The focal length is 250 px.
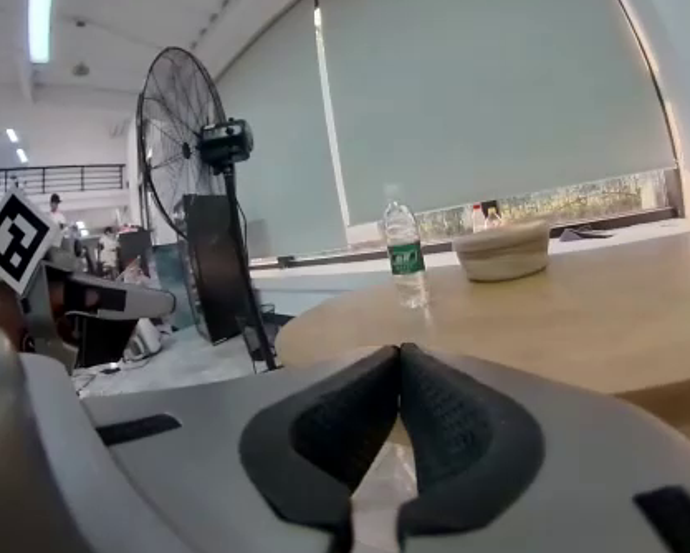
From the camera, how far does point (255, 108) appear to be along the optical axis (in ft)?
6.616

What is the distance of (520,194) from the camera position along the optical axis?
0.946 m

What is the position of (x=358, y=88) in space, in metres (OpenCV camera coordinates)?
(0.039, -1.177, 1.311)

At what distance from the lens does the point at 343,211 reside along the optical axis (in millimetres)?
1636

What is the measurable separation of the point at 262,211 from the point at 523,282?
86.57 inches

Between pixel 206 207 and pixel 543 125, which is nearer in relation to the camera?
pixel 543 125

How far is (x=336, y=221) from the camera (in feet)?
5.569

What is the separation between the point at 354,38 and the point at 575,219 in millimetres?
1784

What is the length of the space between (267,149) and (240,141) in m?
1.265

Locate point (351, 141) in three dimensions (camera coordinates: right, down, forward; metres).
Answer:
(0.018, -0.849, 1.449)

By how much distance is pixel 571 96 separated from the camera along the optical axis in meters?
0.642

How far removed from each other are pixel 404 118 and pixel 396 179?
361mm

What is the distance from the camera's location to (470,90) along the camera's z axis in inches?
36.29

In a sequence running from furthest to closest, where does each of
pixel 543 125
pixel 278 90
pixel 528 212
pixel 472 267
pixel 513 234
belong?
pixel 278 90 → pixel 528 212 → pixel 543 125 → pixel 472 267 → pixel 513 234

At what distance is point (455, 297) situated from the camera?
48.9 centimetres

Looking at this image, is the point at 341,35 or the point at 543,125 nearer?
the point at 543,125

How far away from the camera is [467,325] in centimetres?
35.9

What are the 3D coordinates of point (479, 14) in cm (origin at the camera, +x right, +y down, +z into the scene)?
(64.6, -135.6, 73.2)

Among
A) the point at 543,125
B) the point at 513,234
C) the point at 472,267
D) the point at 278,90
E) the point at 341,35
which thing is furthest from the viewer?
the point at 278,90

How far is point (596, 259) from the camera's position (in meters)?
0.416

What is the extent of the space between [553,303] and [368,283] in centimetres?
108.8

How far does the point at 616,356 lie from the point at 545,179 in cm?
107.1

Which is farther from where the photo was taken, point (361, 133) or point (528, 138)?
point (361, 133)
